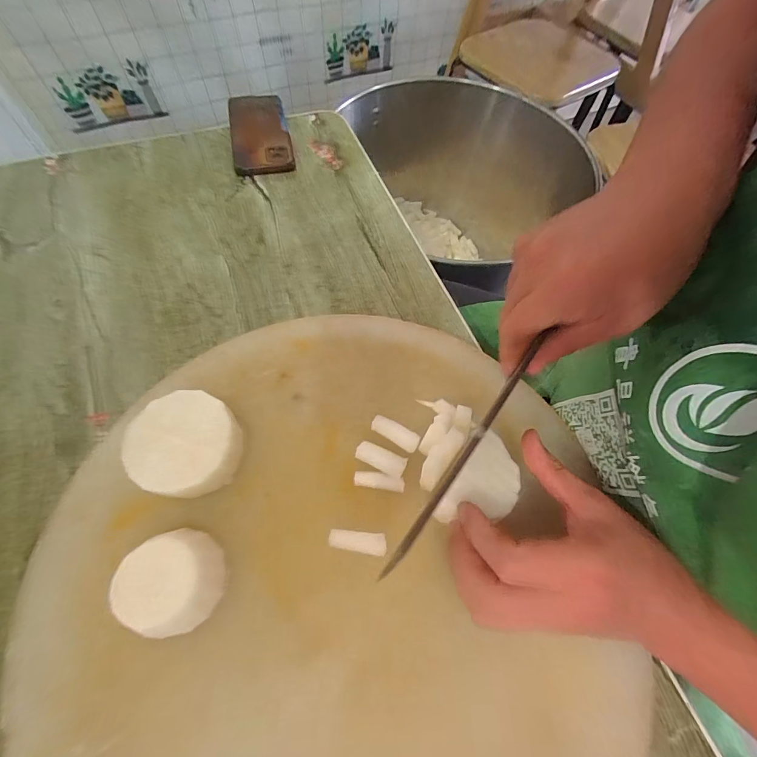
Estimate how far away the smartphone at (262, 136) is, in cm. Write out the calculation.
Edge pixels: (261, 95), (261, 175)
Real size across the view ≈ 10.7 cm
Size in the image = 175 - 95 = 80 px
Focal length ≈ 360 px
Depth = focal length * real size / size in the image = 360 * 10.7 / 80 = 48.1 cm
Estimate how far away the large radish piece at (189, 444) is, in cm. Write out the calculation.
Edge pixels: (121, 443), (243, 443)
Real size across the view ≈ 8.9 cm
Size in the image = 243 - 121 = 122 px
Depth = focal length * real size / size in the image = 360 * 8.9 / 122 = 26.3 cm
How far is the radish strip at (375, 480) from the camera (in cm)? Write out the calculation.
Edge pixels: (353, 476), (404, 485)
Real size across the view ≈ 3.9 cm
Size in the image = sqrt((404 - 353)^2 + (485 - 476)^2) = 52 px
Depth = focal length * real size / size in the image = 360 * 3.9 / 52 = 27.0 cm
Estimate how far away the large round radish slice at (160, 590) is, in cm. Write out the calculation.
Edge pixels: (109, 585), (226, 585)
Real size across the view ≈ 7.3 cm
Size in the image = 226 - 109 = 117 px
Depth = focal length * real size / size in the image = 360 * 7.3 / 117 = 22.5 cm
